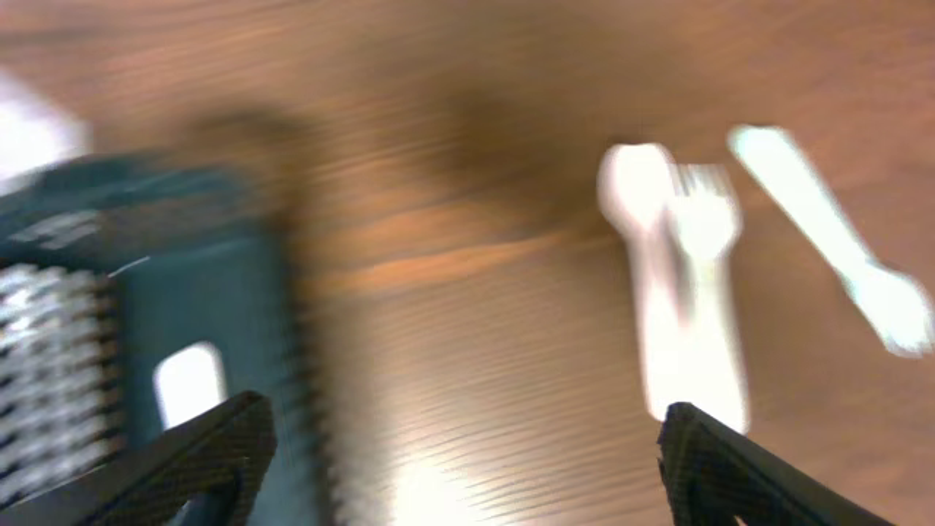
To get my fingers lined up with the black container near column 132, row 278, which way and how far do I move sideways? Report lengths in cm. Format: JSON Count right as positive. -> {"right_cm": -19.3}
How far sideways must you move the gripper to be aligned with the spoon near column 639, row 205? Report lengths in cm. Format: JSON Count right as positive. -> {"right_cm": 10.4}
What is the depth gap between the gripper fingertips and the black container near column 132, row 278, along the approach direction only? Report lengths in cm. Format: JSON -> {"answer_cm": 17.0}
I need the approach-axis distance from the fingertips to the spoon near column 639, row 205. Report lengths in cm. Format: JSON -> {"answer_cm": 20.1}
